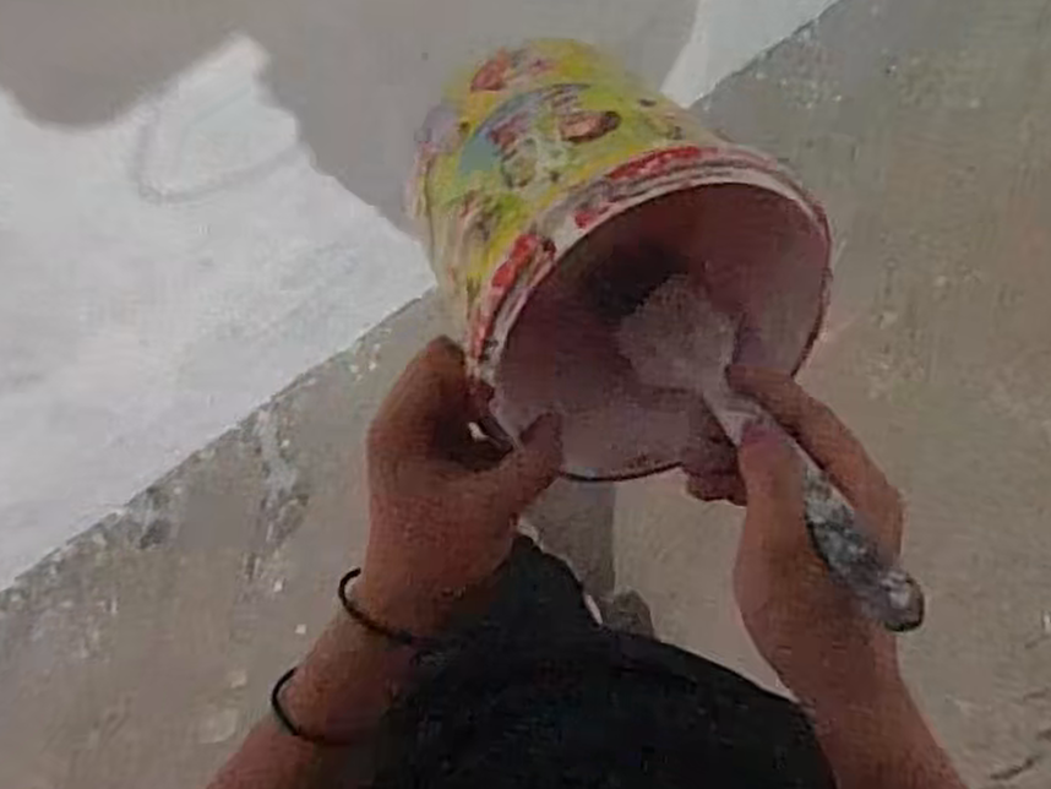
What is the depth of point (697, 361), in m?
0.398
